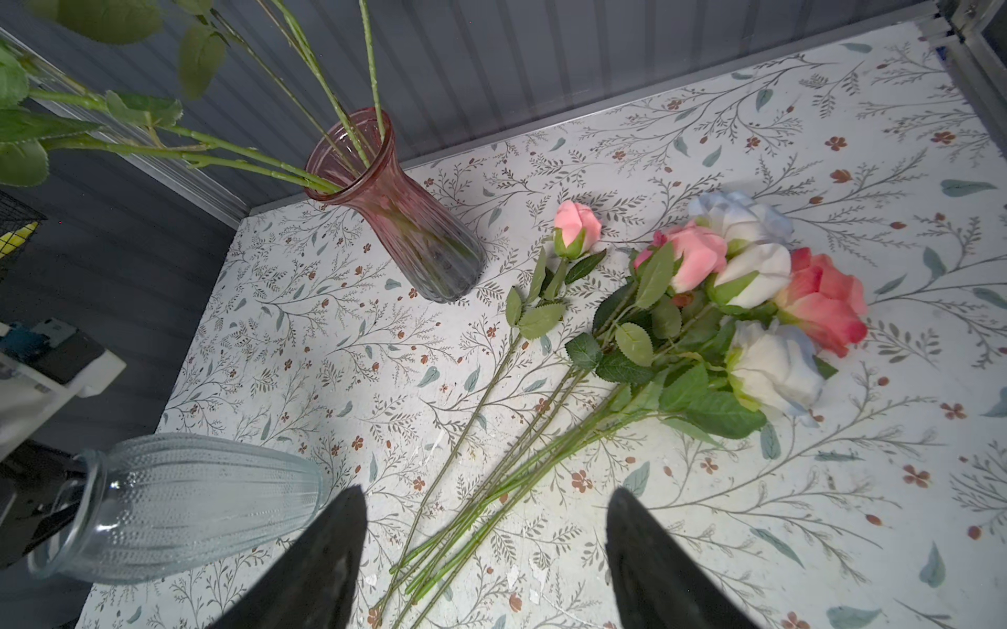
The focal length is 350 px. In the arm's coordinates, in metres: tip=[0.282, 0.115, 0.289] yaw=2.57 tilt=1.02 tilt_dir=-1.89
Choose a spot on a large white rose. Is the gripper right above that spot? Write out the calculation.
Large white rose: pixel (774, 376)
Spot straight below the gripper: (600, 510)
Offset right in the image ≈ 0.146 m
Offset up in the image ≈ 0.080 m
Image right, in the arm's axes = (cos(yaw), sin(yaw)) = (cos(2.57), sin(2.57)) = (-0.841, 0.541)
Image up, in the arm's axes = (-sin(yaw), cos(yaw)) = (-0.541, -0.841)
Move = offset right · image right + offset up · image up = 0.146 · (-0.841, 0.541) + 0.080 · (-0.541, -0.841) = (-0.166, 0.012) m
New position = tip + move = (0.282, 0.115) + (-0.166, 0.012) = (0.116, 0.127) m
Distance to move = √((-0.166)² + 0.012²) = 0.166 m
Lined up (within 0.02 m)? 0.166 ≥ 0.02, so no
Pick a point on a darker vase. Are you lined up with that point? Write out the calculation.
Darker vase: pixel (435, 250)
Spot straight below the gripper: (600, 510)
Offset right in the image ≈ -0.128 m
Offset up in the image ≈ 0.242 m
Image right, in the arm's axes = (cos(yaw), sin(yaw)) = (cos(2.57), sin(2.57)) = (-0.841, 0.541)
Image up, in the arm's axes = (-sin(yaw), cos(yaw)) = (-0.541, -0.841)
Move = offset right · image right + offset up · image up = -0.128 · (-0.841, 0.541) + 0.242 · (-0.541, -0.841) = (-0.023, -0.273) m
New position = tip + move = (0.282, 0.115) + (-0.023, -0.273) = (0.259, -0.158) m
Distance to move = √((-0.023)² + (-0.273)²) = 0.274 m
Lined up (within 0.02 m)? 0.274 ≥ 0.02, so no
